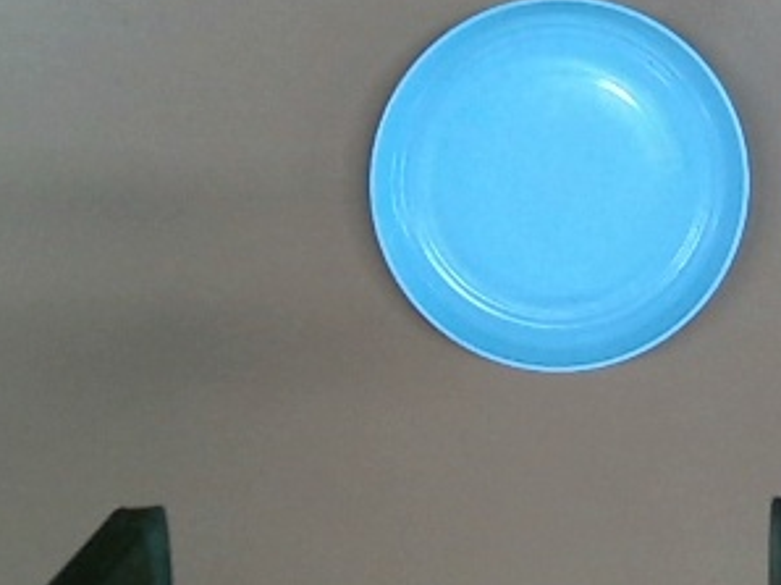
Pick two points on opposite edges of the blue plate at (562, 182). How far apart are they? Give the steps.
Actual size ≈ 19.9 cm
Edge pixels: (368, 183), (750, 183)
Size in pixels = 750 − 368 = 382 px
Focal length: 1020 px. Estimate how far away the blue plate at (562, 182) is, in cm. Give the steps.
Depth = focal length × actual size ÷ size in pixels = 1020 × 19.9 ÷ 382 = 53.1 cm
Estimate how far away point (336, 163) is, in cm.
55.0
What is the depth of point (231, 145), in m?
0.548
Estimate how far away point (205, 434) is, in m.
0.565
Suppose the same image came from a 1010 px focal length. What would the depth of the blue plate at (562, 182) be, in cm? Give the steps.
Depth = focal length × actual size ÷ size in pixels = 1010 × 19.9 ÷ 382 = 52.6 cm
